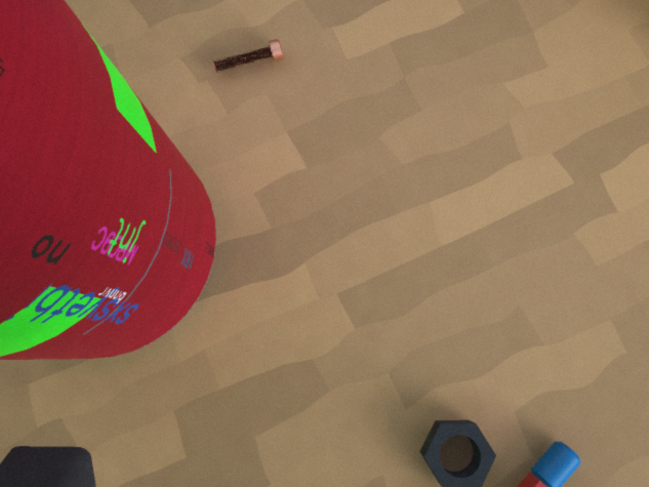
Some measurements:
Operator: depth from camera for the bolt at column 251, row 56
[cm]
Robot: Its depth is about 17.3 centimetres.
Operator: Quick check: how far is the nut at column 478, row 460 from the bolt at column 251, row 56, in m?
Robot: Close to 0.132 metres.
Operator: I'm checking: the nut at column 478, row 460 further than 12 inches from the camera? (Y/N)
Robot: N
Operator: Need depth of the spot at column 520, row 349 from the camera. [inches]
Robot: Depth: 6.3 inches.
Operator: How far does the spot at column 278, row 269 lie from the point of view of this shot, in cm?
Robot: Its depth is about 16.4 centimetres.
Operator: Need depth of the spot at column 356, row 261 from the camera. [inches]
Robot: Around 6.5 inches.
